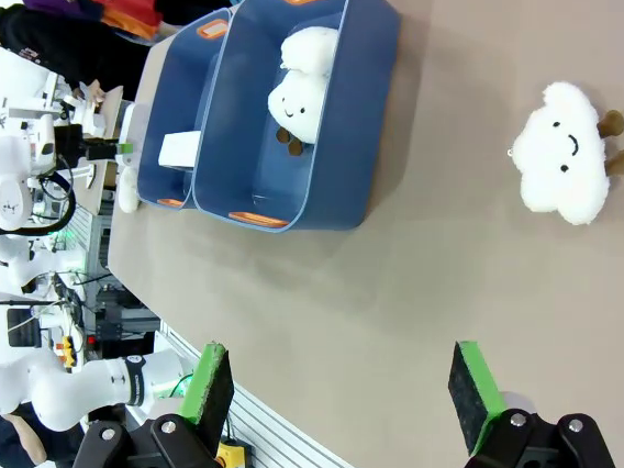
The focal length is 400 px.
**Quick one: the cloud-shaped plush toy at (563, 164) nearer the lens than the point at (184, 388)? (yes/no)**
yes

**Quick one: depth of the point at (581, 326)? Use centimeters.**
Looks like 24.7 cm.

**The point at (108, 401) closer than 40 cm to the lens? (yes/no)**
no

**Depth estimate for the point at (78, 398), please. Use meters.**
Estimated at 0.695 m.

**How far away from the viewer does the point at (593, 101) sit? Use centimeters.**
About 24.9 cm from the camera.

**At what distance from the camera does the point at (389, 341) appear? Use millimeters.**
I'd estimate 369 mm.

